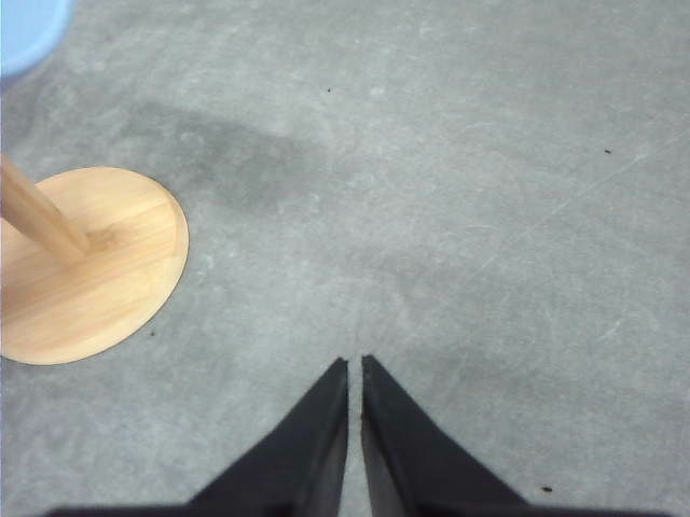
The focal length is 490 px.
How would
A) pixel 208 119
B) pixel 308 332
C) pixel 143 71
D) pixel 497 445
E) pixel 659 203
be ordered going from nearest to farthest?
pixel 497 445, pixel 308 332, pixel 659 203, pixel 208 119, pixel 143 71

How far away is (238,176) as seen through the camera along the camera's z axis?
1.226 ft

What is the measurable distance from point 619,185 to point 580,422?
0.176 metres

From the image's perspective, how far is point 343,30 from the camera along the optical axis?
45.2 centimetres

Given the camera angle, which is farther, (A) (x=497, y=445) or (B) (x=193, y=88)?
(B) (x=193, y=88)

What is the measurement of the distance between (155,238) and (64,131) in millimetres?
156

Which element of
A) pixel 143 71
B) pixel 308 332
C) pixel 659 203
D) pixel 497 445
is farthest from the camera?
pixel 143 71

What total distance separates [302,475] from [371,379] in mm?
39

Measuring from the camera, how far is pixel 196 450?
27.8cm

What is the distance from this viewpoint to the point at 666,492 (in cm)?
25.6

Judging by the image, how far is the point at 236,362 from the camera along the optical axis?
0.302 metres

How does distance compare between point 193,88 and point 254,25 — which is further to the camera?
point 254,25

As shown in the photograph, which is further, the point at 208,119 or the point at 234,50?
the point at 234,50

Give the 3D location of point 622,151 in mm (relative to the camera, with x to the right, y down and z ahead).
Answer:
(201, -79, 368)

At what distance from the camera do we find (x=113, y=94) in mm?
424

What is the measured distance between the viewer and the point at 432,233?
1.116ft

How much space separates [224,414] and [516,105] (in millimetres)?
318

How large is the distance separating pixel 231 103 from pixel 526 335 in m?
0.296

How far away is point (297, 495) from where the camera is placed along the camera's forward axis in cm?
6.9

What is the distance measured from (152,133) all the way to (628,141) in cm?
37.4

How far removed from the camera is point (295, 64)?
432 mm

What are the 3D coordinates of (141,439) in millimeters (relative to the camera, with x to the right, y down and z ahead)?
(-122, 105, 282)

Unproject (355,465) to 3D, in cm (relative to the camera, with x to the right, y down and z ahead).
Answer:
(0.0, 11.5, 27.0)
